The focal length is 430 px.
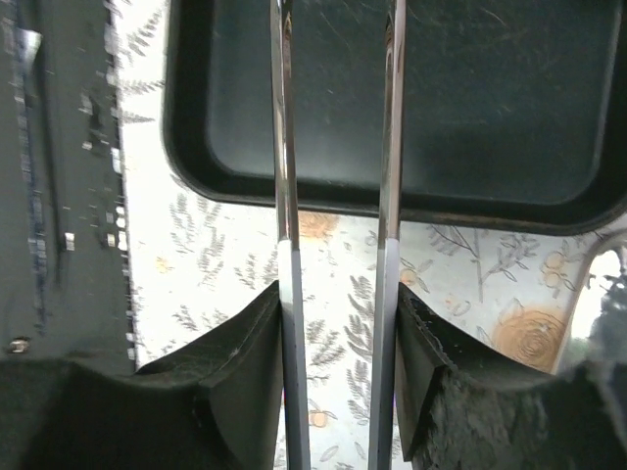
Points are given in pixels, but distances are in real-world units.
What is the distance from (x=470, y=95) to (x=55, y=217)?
10.16 inches

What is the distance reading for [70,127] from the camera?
0.883ft

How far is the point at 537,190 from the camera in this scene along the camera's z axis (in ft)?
0.700

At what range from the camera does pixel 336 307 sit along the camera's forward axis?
24.2 cm

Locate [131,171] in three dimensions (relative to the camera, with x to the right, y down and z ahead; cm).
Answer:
(-10.9, -3.8, 26.3)

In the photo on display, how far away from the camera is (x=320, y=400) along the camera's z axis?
24.7cm

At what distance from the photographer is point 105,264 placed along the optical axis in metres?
0.270

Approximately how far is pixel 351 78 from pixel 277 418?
7.13 inches

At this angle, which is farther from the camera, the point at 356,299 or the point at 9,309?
the point at 9,309

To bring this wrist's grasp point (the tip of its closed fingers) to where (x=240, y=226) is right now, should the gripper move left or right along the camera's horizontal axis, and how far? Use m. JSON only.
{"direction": "left", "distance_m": 0.051}

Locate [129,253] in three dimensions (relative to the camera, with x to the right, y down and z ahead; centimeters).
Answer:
(-11.2, 1.1, 26.7)

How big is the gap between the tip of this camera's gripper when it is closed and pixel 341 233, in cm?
9.2

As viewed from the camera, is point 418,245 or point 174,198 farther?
point 174,198

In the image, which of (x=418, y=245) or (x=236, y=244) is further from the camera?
(x=236, y=244)

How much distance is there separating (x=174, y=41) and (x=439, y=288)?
0.632 ft

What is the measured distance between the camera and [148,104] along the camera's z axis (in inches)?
10.15

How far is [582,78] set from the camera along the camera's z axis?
0.675ft

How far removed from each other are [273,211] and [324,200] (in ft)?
0.137

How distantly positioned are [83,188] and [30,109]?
59 millimetres

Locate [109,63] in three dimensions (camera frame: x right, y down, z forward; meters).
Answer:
(-0.122, -0.103, 0.261)

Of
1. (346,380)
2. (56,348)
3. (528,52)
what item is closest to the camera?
(528,52)

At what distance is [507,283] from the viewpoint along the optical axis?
0.221 meters

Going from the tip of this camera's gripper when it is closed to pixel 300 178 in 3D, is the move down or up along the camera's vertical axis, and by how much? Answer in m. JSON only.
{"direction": "up", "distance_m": 0.052}

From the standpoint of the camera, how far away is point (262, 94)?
0.242 meters

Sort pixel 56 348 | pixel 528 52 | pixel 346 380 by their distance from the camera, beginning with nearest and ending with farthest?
pixel 528 52 → pixel 346 380 → pixel 56 348

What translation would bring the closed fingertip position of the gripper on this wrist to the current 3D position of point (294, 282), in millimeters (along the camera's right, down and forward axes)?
(-14, -7, -31)

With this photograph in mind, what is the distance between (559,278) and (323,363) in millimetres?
138
